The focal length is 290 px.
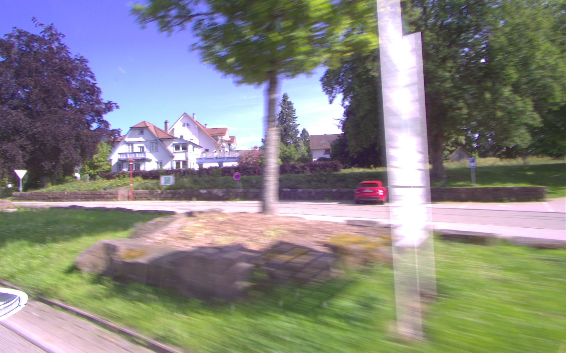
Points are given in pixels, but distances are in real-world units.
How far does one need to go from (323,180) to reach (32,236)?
22.2m

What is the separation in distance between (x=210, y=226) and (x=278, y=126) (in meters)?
2.49

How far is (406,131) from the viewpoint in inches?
109

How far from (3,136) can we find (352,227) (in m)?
35.2

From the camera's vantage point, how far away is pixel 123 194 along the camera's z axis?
25412mm

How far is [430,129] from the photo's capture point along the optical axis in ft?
73.1

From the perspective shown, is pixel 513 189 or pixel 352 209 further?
pixel 513 189

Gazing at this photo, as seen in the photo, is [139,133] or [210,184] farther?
[139,133]

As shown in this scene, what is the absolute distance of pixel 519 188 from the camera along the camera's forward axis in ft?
58.3

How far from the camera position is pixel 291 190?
25.0 meters

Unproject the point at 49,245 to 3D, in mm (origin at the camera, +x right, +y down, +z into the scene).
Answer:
(-4364, 1150, 5402)

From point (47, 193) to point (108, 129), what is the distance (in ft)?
38.3

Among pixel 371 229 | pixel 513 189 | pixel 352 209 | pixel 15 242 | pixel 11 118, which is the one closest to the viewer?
pixel 371 229

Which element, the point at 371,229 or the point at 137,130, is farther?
the point at 137,130

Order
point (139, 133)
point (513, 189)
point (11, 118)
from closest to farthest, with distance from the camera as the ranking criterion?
point (513, 189) < point (11, 118) < point (139, 133)

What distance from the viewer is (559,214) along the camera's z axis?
1246 centimetres

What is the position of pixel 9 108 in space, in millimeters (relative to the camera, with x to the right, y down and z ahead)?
(-25217, -6568, 26688)

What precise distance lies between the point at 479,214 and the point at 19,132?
1531 inches

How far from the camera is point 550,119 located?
2098 centimetres

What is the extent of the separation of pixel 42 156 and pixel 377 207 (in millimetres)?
34492

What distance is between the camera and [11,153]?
26.2m

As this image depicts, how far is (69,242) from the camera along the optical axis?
5543mm

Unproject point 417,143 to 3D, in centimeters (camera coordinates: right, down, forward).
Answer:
(138, -38, 297)
